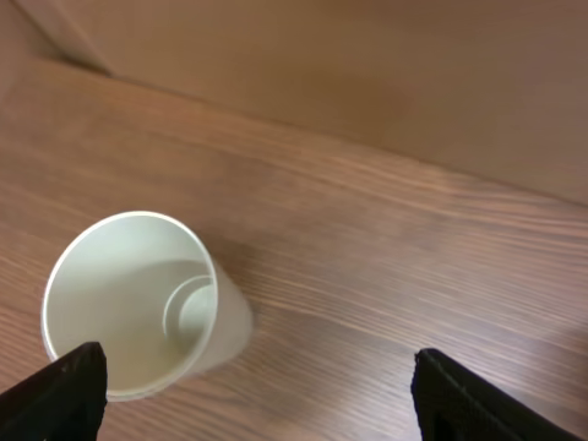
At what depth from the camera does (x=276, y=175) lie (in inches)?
15.33

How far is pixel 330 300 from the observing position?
34.8 centimetres

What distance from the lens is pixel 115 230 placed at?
214mm

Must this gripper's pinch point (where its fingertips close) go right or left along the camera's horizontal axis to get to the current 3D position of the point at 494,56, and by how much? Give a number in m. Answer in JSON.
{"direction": "right", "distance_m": 0.124}

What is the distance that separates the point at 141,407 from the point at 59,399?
0.30 meters

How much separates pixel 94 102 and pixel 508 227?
0.44 meters

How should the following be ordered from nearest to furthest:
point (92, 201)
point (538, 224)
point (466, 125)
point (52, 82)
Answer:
point (466, 125)
point (538, 224)
point (92, 201)
point (52, 82)

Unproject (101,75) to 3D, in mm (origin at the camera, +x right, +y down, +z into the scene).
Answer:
(-225, -169, 447)

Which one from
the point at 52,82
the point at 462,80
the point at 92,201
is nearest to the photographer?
the point at 462,80

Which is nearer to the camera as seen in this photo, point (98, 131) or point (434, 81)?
point (434, 81)

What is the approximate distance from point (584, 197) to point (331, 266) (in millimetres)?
212

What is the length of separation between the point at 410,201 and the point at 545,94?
5.54 inches

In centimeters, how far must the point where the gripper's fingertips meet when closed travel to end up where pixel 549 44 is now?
22.7

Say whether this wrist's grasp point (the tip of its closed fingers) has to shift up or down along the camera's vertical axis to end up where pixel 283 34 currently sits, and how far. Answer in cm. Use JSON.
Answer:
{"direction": "up", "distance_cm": 16.6}

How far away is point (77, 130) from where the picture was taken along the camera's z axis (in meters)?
0.42

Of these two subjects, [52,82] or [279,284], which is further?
[52,82]

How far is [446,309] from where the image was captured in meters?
0.34

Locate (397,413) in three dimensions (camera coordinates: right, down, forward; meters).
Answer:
(0.081, 0.152, 0.317)

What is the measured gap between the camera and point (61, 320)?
19.6 centimetres

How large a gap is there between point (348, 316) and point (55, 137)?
1.202 feet

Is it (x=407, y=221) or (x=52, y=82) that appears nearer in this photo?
(x=407, y=221)

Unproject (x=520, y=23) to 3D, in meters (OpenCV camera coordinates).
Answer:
(0.116, -0.101, 0.213)

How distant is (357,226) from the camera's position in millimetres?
368

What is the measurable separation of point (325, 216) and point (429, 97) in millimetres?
135

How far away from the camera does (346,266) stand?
35.7 centimetres

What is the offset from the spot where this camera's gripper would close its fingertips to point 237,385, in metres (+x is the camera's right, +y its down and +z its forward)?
(-0.040, 0.105, 0.236)

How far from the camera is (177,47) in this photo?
34.5 centimetres
